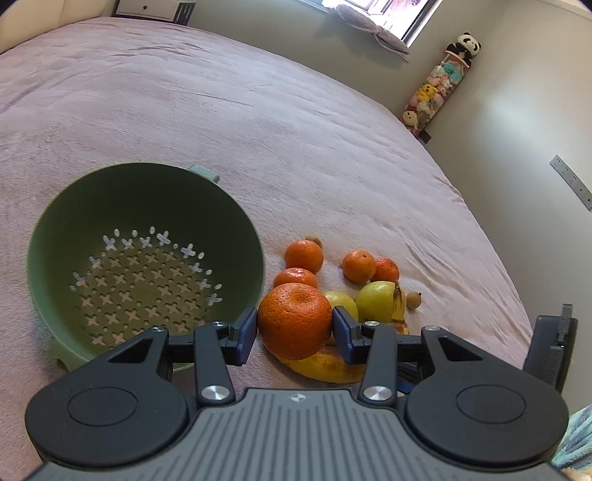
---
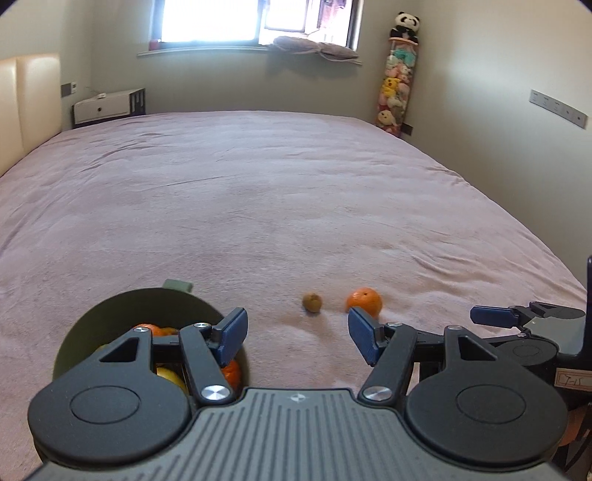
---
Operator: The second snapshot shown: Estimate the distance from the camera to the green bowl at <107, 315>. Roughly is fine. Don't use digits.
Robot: Twenty-four centimetres.
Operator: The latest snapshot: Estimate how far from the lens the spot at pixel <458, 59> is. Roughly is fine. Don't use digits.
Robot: One hundred fifty-one centimetres.
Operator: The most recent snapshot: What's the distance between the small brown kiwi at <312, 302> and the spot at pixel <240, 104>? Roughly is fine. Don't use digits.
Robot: Two hundred fifteen centimetres.
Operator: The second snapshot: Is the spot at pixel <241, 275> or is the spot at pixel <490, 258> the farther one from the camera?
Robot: The spot at pixel <490, 258>.
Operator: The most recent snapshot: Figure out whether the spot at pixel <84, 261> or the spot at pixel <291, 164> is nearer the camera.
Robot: The spot at pixel <84, 261>.
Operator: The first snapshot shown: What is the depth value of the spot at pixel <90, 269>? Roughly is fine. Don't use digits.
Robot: Twenty-two centimetres.
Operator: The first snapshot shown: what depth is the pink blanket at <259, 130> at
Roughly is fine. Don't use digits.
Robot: Fifty-five centimetres.
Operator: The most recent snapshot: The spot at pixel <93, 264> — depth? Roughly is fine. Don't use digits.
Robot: Thirty-seven centimetres.
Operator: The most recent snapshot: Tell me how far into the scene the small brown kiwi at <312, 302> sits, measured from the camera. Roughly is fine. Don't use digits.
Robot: Thirty-six centimetres.
